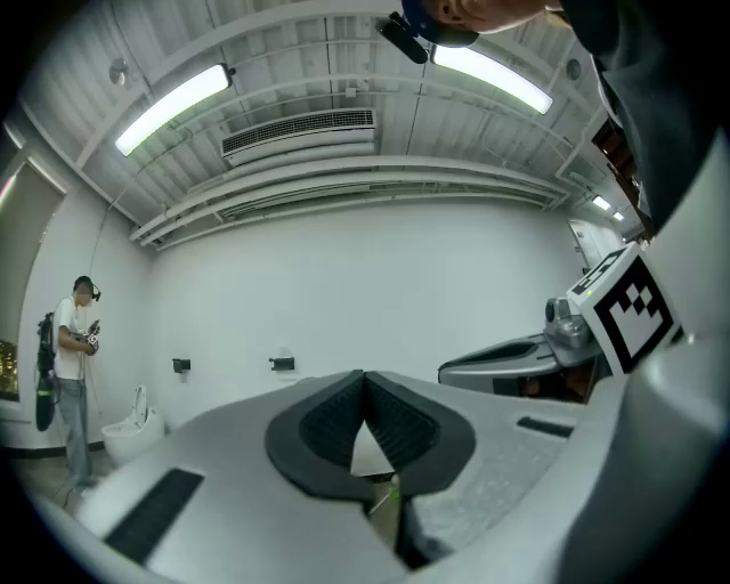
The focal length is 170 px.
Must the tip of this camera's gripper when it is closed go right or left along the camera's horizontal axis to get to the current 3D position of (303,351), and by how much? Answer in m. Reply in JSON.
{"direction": "left", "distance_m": 0.470}

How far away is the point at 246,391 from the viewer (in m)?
1.153

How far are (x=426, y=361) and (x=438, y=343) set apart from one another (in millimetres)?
176

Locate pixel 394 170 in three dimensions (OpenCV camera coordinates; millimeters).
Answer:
(317, -1196, 1490)

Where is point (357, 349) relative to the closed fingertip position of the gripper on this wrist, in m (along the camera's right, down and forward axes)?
(-0.044, 0.408, 1.182)

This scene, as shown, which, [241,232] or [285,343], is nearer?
[285,343]

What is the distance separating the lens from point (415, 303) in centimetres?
141.8

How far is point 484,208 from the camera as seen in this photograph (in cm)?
185.2

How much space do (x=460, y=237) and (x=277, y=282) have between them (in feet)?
6.273

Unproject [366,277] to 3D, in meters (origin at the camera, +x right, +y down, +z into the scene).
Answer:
(0.039, -0.112, 1.500)

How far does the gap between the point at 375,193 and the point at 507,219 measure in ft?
5.912

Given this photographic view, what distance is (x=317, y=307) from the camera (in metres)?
1.406

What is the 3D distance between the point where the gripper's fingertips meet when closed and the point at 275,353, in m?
1.368

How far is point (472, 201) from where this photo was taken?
188.2cm

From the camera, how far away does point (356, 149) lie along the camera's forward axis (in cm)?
125.7

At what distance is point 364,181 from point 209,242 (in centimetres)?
195.8

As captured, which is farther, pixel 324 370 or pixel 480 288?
pixel 480 288

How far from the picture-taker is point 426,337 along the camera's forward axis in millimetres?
1321

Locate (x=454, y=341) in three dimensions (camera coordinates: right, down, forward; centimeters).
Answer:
(77.2, 42.9, 130.2)

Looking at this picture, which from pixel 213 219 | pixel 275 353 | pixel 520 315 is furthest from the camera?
pixel 213 219

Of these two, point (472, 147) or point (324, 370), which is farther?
point (472, 147)

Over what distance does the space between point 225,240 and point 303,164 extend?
4.182 ft

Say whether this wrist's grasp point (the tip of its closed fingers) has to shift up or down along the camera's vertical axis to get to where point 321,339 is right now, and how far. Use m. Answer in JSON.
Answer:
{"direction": "down", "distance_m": 0.337}

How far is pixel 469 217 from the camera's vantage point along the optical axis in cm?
178.2

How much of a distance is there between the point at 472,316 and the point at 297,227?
6.326ft

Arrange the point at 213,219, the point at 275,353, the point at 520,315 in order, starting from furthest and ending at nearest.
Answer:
the point at 213,219
the point at 520,315
the point at 275,353

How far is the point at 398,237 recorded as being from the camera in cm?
165.2
